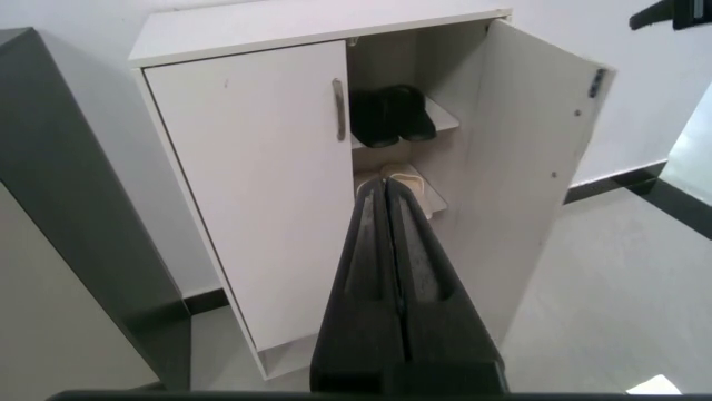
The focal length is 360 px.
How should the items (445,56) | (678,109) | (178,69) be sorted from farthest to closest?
1. (678,109)
2. (445,56)
3. (178,69)

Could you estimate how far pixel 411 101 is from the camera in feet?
2.562

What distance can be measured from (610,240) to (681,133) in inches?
24.01

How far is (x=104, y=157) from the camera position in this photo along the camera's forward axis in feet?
2.621

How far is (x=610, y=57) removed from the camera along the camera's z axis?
111.0cm

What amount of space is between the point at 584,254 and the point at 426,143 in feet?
2.500

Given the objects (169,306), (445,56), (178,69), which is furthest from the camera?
(169,306)

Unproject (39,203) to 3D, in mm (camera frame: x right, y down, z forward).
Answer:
(-462, -5, 553)

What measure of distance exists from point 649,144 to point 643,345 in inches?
33.06

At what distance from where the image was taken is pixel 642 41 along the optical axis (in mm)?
1125

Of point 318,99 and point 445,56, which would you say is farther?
point 445,56

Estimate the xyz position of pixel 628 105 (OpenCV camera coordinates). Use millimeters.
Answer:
(960, -352, 1281)

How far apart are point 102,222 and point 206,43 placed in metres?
0.457

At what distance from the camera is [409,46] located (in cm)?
85.7

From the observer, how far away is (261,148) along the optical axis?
22.76 inches

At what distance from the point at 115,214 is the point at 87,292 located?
209mm

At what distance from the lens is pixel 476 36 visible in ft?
2.085

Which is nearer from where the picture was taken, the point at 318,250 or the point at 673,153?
the point at 318,250

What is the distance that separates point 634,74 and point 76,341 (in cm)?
166.9

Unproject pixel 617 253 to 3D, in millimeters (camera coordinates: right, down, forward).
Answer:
(912, 160, 1265)

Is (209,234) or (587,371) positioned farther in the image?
(587,371)

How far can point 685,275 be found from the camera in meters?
1.208

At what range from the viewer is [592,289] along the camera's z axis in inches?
45.99
